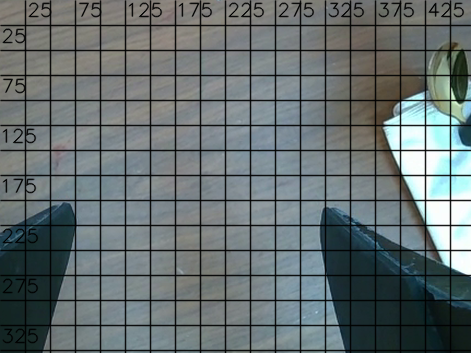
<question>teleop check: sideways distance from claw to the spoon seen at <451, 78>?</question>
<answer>right: 173 millimetres</answer>
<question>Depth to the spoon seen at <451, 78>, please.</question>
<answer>298 millimetres</answer>
